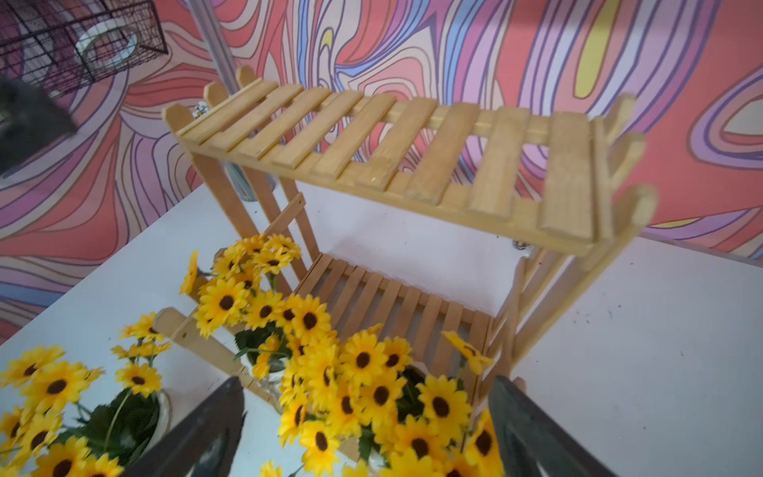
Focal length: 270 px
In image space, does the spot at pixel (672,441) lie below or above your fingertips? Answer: In the photo, the spot at pixel (672,441) is below the fingertips.
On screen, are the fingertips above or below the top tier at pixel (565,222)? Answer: The fingertips appear below the top tier at pixel (565,222) in the photo.
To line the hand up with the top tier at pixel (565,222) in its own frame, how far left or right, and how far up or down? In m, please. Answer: The sideways and vertical offset from the gripper's axis to the top tier at pixel (565,222) is 0.087 m right and 0.040 m up.
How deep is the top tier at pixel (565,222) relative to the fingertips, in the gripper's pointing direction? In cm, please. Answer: The top tier at pixel (565,222) is 4.8 cm ahead.
